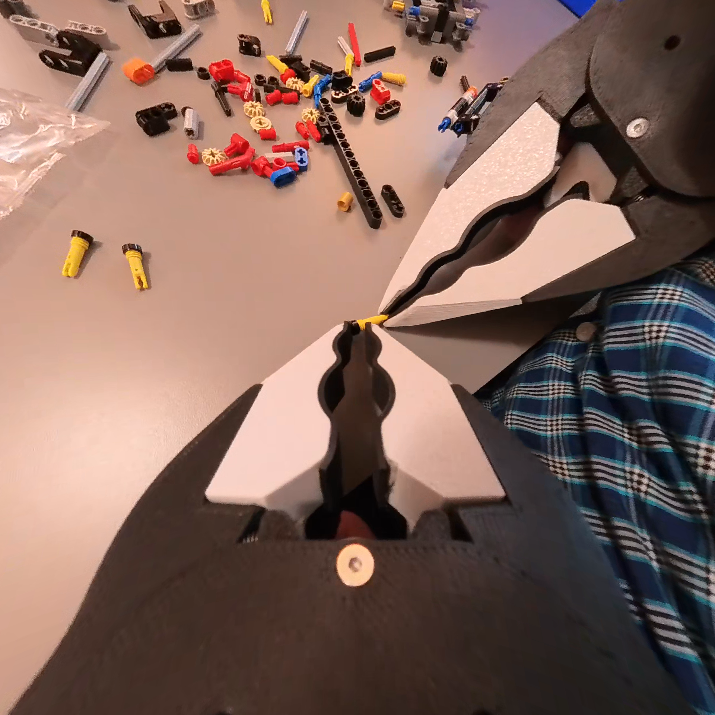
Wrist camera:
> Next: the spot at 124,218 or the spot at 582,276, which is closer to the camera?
spot at 582,276
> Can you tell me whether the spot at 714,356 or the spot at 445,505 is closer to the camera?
spot at 445,505
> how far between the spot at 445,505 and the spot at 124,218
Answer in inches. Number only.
7.8
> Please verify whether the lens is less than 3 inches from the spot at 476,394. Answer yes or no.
no
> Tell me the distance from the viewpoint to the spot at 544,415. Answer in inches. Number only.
5.5
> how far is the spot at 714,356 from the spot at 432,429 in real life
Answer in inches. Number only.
3.9
